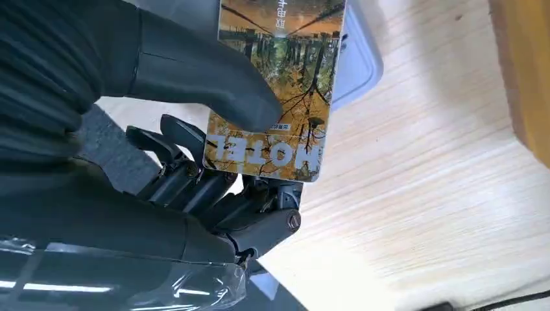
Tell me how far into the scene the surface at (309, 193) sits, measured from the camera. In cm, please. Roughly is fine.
24 centimetres.
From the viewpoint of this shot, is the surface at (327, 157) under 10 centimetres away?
No.
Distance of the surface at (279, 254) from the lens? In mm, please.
292 millimetres.
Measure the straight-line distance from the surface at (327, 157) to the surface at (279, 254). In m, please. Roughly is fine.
0.13 metres.
